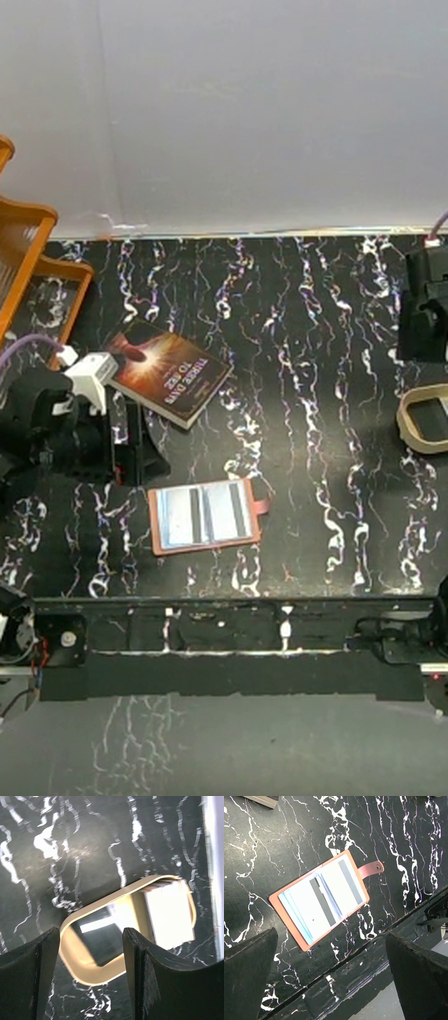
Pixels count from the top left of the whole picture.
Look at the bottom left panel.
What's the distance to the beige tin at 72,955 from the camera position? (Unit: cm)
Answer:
25.6 centimeters
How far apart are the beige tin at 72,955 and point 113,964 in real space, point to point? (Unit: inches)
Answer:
2.5 inches
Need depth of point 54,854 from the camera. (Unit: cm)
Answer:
23.9 centimeters
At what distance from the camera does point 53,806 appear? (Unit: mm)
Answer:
227 millimeters
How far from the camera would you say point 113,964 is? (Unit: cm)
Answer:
27.4 centimeters
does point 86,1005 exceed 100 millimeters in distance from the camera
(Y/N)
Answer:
Y
